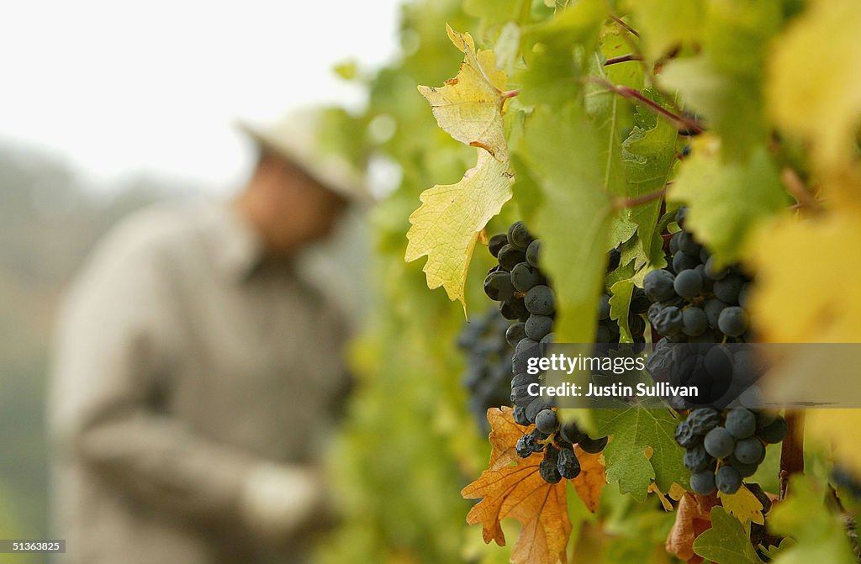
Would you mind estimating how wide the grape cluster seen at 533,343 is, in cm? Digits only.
7.6
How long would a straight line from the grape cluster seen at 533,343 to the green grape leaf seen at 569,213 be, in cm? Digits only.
12.9
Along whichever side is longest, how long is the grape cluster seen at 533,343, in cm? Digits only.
15.0
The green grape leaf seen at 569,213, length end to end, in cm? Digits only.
11.2
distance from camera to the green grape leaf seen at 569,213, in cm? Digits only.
58.1
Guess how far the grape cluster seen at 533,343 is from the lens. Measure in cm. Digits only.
69.1
